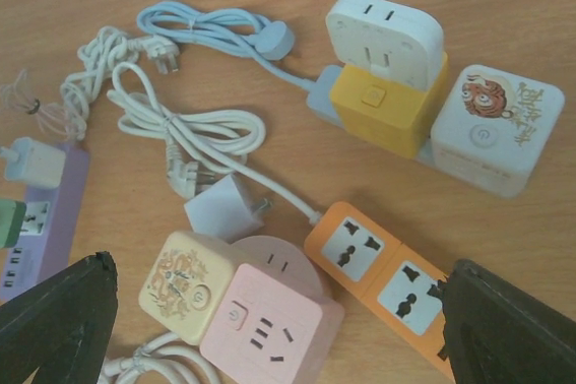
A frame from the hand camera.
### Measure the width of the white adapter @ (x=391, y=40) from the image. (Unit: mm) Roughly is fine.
68 mm.

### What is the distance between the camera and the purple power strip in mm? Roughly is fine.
380 mm.

